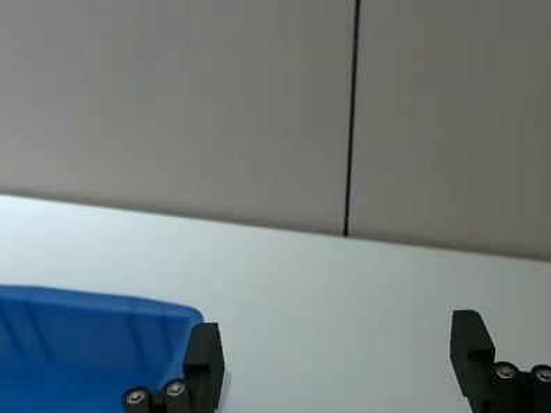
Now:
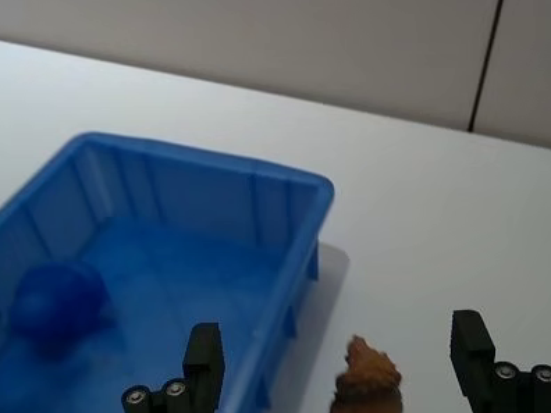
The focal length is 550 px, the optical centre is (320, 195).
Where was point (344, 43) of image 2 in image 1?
[222, 167]
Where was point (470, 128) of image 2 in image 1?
[345, 232]
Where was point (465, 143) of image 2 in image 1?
[339, 248]
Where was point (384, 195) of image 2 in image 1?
[265, 307]
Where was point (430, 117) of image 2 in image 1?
[308, 225]
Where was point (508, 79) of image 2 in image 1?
[369, 189]
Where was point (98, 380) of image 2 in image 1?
out of view
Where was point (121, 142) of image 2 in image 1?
[2, 292]
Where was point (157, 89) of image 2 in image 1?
[49, 220]
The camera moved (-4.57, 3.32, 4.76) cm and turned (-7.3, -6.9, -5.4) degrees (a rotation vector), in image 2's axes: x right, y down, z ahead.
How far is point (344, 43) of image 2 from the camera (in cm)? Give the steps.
Match in image 1: (222, 167)
Lens distortion: small
With the camera's turn undone = (222, 167) rotated by (7.3, 6.9, 5.4) degrees = (295, 91)
Parallax in x = 295 − 344 = -49 px
Pixels from centre = 295 − 320 = -25 px
Depth = (focal length × move right − pixels from centre × move ahead) / parallax = (550 × (-4.57) − (-25) × 4.76) / (-49) = (-2513.5 − (-119)) / (-49) = -2394.5 / (-49) = 48.9 cm
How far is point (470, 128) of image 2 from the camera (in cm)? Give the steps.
Match in image 1: (345, 232)
Lens distortion: small
With the camera's turn undone = (345, 232) rotated by (7.3, 6.9, 5.4) degrees = (412, 167)
Parallax in x = 412 − 470 = -58 px
Pixels from centre = 412 − 320 = 92 px
Depth = (focal length × move right − pixels from centre × move ahead) / parallax = (550 × (-4.57) − 92 × 4.76) / (-58) = (-2513.5 − 437.92) / (-58) = -2951.42 / (-58) = 50.9 cm
